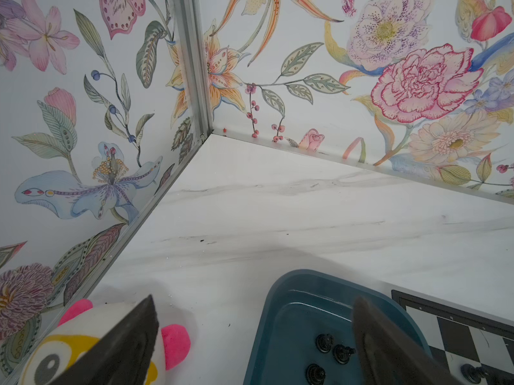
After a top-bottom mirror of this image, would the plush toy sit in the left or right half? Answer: Left
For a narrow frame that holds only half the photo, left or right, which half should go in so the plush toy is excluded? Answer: Right
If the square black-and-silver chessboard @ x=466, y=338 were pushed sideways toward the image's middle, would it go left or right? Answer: Left
